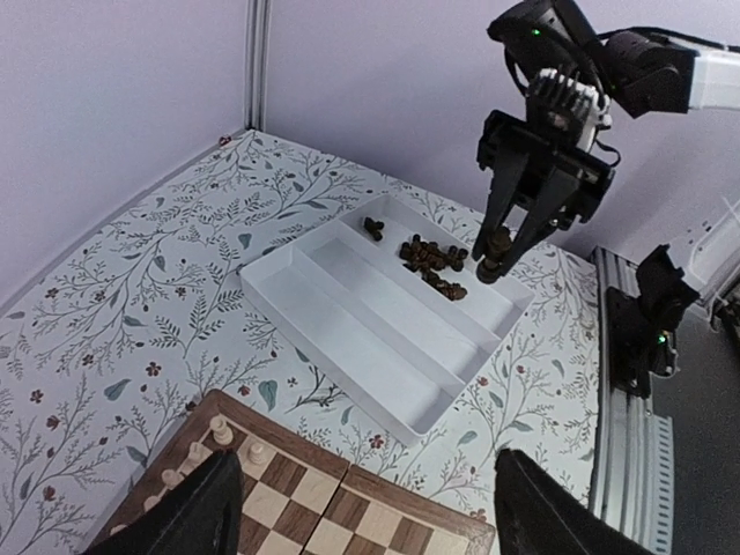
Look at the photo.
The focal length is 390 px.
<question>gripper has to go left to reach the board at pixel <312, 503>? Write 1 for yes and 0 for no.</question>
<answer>1</answer>
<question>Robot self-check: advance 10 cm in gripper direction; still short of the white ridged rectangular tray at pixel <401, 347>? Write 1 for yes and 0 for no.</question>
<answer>1</answer>
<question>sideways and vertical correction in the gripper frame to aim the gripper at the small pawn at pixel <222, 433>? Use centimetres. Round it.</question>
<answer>12 cm to the left / 15 cm down.</answer>
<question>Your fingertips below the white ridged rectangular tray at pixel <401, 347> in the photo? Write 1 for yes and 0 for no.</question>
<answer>1.</answer>
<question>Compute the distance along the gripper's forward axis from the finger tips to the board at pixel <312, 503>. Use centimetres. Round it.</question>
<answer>11 cm.</answer>
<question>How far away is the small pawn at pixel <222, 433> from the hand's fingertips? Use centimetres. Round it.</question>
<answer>24 cm.</answer>
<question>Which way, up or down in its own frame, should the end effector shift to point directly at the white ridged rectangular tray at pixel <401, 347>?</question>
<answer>Down.</answer>
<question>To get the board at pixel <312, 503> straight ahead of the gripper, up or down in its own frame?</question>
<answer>Down.</answer>
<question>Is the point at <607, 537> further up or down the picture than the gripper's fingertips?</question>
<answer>Down.</answer>
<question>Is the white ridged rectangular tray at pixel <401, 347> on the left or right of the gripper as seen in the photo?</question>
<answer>Right.</answer>
